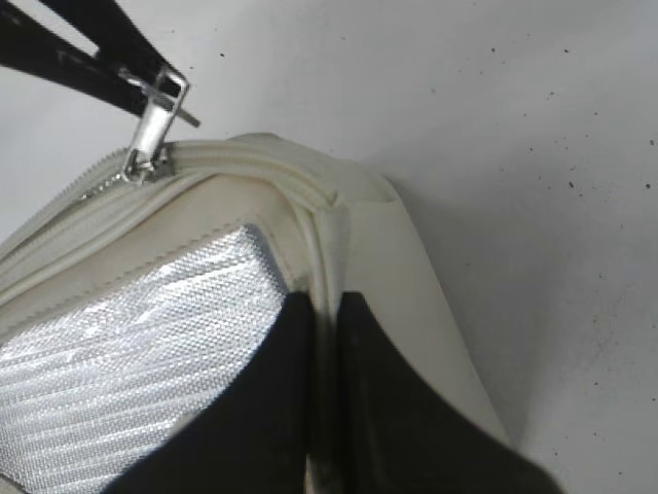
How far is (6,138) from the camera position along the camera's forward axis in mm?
311

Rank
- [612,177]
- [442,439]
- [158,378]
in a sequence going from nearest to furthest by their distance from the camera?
[442,439]
[158,378]
[612,177]

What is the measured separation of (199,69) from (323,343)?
211 millimetres

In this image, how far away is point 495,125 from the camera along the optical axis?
0.238m

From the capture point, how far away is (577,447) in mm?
236

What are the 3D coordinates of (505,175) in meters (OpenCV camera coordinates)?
(0.082, -0.025, 0.238)

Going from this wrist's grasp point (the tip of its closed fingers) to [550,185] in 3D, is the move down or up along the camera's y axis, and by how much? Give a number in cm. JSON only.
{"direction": "up", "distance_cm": 4.5}

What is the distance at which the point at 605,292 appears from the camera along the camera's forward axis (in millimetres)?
230

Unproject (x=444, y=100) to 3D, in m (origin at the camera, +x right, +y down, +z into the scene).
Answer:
(0.055, -0.062, 0.244)

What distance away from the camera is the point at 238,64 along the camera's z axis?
26.9 centimetres

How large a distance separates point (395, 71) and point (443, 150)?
46mm

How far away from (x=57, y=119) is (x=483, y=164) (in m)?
0.244

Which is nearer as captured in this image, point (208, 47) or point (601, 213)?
point (601, 213)

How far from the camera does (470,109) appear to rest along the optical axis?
0.241 metres

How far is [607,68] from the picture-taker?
0.225 metres

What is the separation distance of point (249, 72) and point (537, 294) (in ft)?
0.600

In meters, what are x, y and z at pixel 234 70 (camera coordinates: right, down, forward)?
(-0.051, -0.084, 0.270)

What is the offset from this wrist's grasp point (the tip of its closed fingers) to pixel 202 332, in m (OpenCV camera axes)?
(-0.037, 0.006, 0.029)

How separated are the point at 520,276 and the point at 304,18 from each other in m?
0.167

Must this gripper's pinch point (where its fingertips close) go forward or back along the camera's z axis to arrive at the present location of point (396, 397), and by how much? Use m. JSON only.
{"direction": "back", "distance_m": 0.045}

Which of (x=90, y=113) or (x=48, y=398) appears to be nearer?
(x=48, y=398)

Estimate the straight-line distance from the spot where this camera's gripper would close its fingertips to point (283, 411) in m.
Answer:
0.049

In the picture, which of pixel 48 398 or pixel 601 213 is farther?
pixel 601 213

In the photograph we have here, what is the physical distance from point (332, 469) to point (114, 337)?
8.8cm

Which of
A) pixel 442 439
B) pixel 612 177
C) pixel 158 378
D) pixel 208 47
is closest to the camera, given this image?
pixel 442 439

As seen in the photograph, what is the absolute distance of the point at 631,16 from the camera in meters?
0.222

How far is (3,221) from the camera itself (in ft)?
1.034
